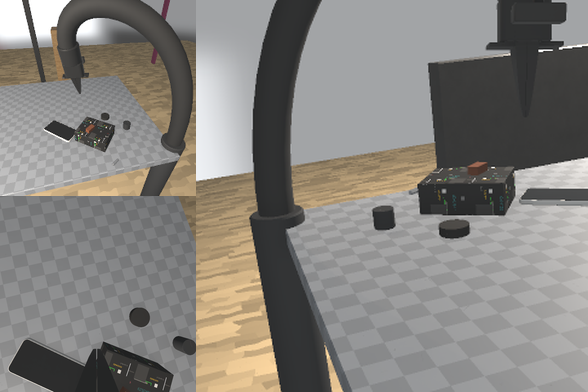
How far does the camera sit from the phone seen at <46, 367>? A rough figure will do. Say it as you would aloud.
Two hundred thirty-seven millimetres

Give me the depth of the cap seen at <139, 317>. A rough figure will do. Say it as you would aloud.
Two hundred sixty-four millimetres

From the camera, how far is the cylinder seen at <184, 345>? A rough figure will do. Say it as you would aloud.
Two hundred fifty millimetres

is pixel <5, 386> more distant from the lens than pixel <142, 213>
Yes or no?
No

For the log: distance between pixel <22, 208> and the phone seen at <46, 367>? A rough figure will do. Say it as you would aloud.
Three hundred sixty-three millimetres

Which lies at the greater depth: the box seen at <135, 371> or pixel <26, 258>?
Pixel <26, 258>

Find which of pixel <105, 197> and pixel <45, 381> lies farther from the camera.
Pixel <105, 197>

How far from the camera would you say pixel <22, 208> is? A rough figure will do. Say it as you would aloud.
Two hundred eighty-one millimetres

